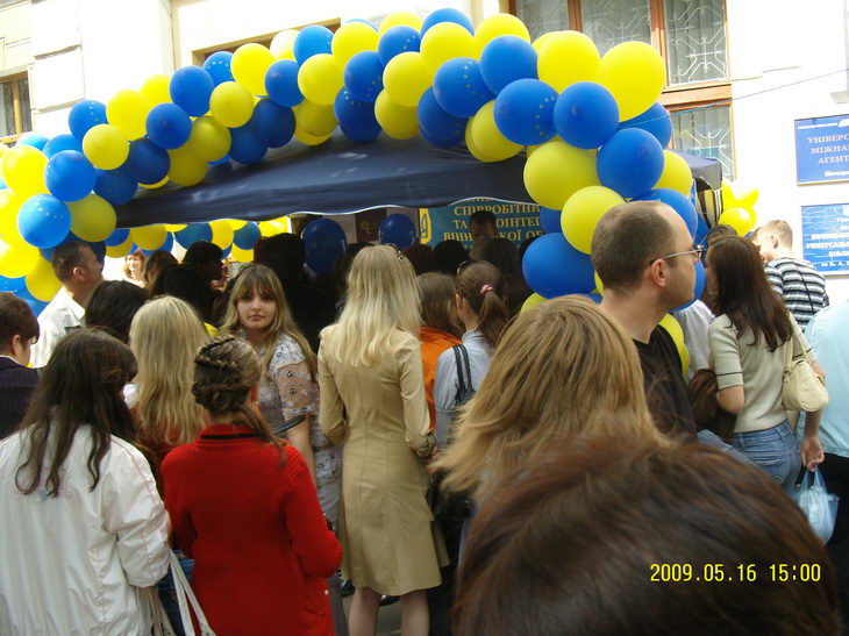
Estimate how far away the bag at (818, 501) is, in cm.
325.0
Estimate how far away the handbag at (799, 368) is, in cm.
310.0
